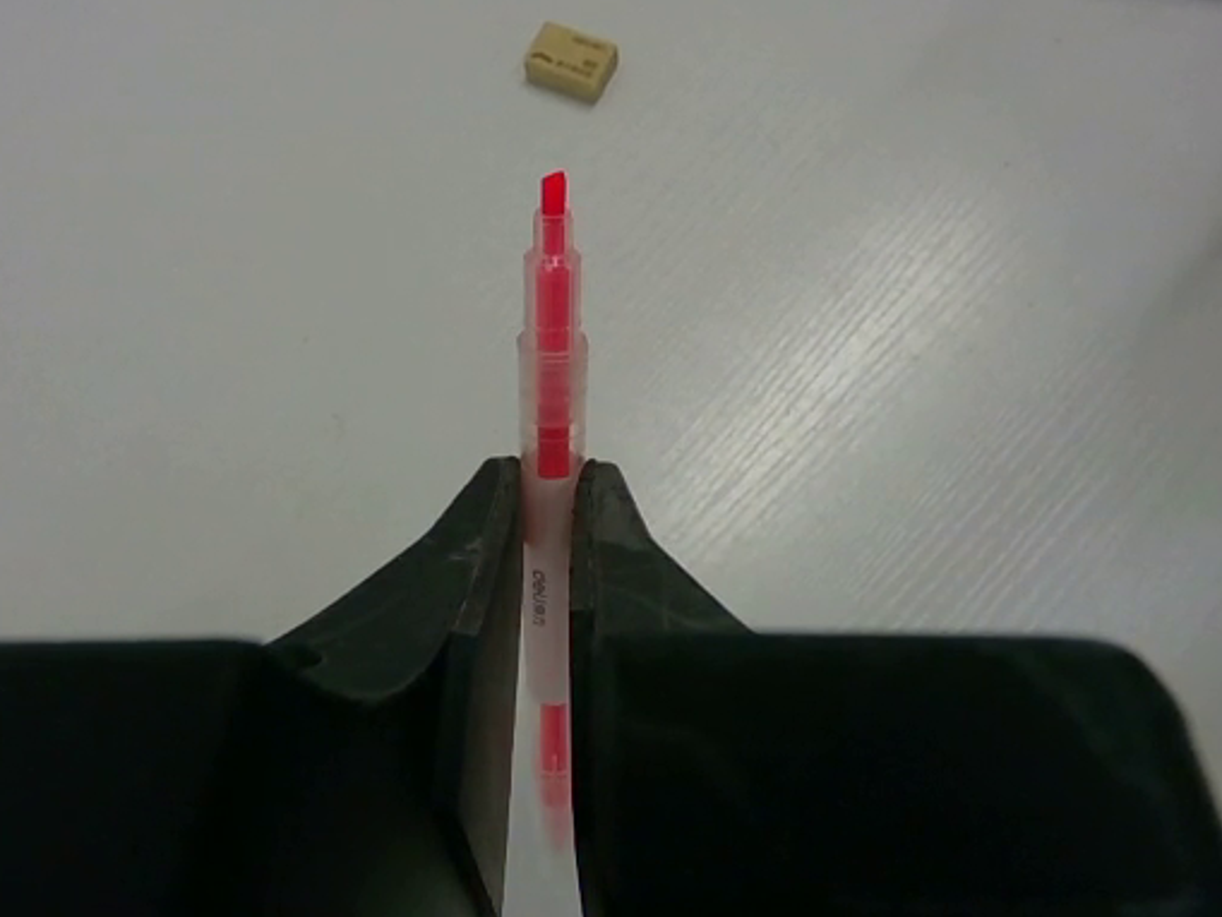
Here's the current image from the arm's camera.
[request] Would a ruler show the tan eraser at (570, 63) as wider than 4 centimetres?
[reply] no
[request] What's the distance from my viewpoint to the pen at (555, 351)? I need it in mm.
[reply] 129 millimetres
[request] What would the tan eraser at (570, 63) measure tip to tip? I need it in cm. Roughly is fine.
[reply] 4 centimetres
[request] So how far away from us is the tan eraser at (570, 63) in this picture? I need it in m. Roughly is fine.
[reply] 0.37 metres
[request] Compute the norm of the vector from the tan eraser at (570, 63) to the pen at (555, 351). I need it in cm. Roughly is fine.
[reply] 27 centimetres
